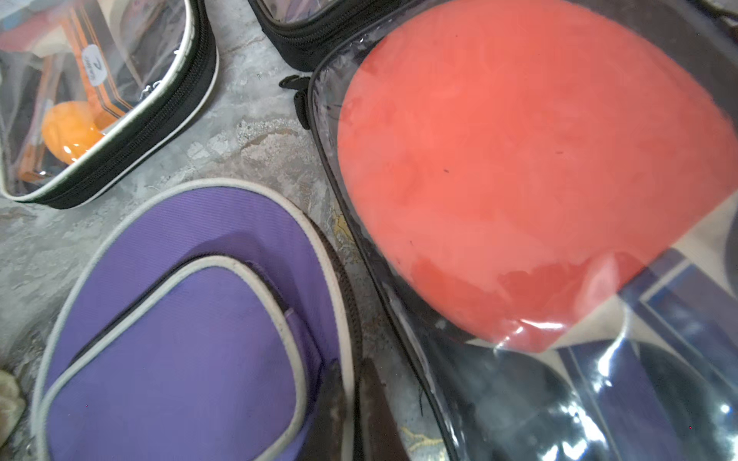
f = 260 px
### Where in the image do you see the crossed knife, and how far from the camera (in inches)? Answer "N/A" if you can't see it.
N/A

